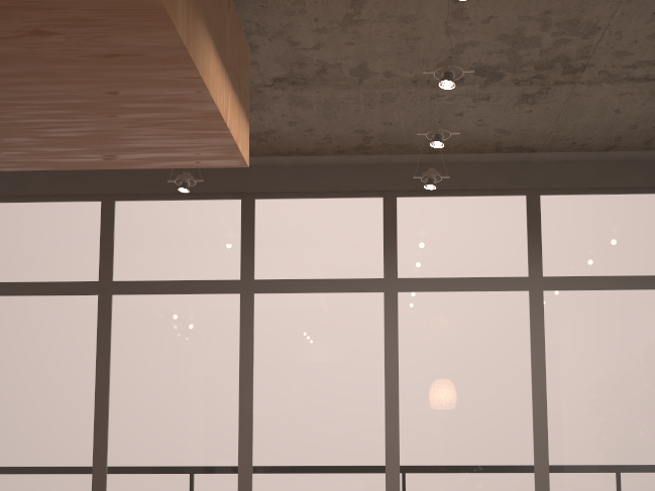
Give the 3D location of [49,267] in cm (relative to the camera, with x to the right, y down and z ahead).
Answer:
(-199, 16, 648)

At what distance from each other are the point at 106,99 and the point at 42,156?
823mm

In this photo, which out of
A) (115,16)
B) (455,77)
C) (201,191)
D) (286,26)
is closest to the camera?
(115,16)

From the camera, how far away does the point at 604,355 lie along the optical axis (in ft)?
20.0

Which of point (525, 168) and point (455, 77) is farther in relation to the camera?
point (525, 168)

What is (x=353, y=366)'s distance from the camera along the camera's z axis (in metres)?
6.18

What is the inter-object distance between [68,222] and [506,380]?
3332mm

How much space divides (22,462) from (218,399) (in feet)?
4.72

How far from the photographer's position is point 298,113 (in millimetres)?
5688

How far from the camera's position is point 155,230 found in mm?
6488

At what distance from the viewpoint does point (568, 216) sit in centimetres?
630

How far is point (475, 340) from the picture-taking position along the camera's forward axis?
20.2 feet

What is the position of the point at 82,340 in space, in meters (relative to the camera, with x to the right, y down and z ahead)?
(-1.74, 0.68, 6.36)

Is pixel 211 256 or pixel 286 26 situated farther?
pixel 211 256

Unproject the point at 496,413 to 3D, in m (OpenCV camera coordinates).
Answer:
(1.16, 1.16, 6.05)

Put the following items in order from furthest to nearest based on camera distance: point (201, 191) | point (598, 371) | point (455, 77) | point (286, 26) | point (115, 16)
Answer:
point (201, 191), point (598, 371), point (286, 26), point (455, 77), point (115, 16)

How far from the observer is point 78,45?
9.54 feet

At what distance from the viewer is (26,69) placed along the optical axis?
10.1 feet

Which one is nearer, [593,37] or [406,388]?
[593,37]

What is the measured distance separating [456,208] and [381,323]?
0.98m

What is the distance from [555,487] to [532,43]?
3.00 meters

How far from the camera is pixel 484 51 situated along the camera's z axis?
4.78m

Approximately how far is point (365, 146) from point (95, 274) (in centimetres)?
214
